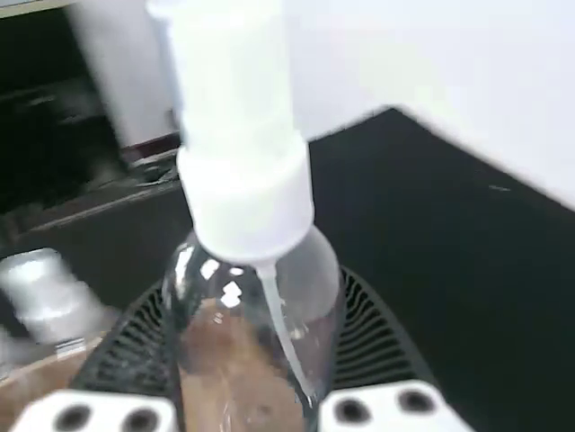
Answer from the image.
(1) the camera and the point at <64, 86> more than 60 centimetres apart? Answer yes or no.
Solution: Yes
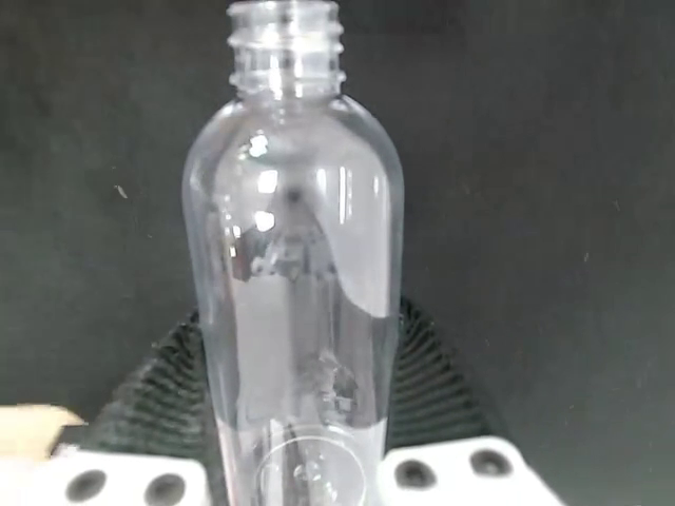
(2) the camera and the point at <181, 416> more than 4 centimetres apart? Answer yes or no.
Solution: Yes
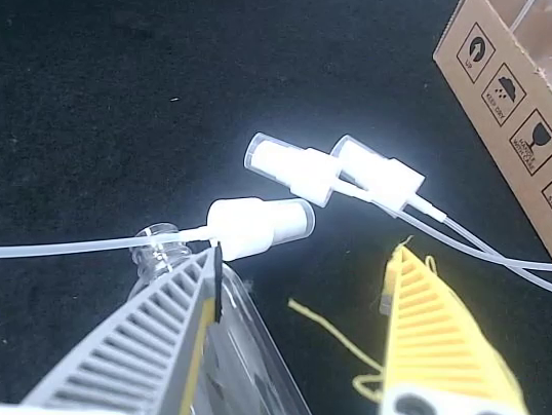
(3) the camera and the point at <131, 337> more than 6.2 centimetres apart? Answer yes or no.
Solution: Yes
